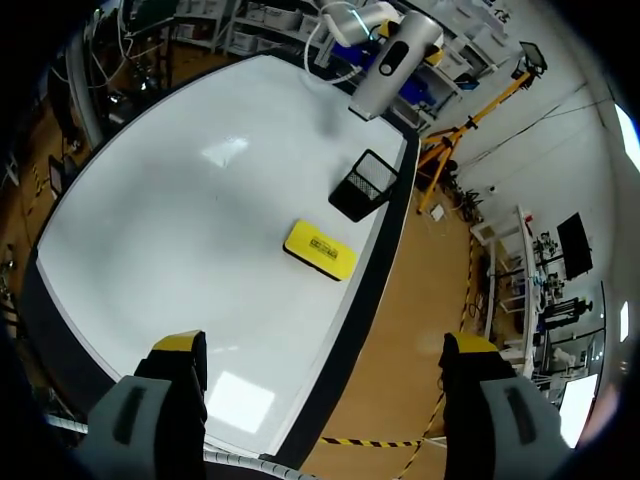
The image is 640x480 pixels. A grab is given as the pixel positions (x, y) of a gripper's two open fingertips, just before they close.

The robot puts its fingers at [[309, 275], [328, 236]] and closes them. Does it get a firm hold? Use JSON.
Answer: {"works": true}

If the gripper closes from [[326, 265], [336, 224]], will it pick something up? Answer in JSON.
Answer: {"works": false, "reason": "finger_hits_object"}

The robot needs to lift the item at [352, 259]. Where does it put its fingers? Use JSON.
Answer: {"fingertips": [[315, 282], [343, 241]]}

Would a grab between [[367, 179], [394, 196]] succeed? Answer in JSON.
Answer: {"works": true}

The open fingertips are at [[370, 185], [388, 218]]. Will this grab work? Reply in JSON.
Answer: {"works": true}

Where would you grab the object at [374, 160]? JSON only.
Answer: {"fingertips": [[342, 171], [383, 207]]}

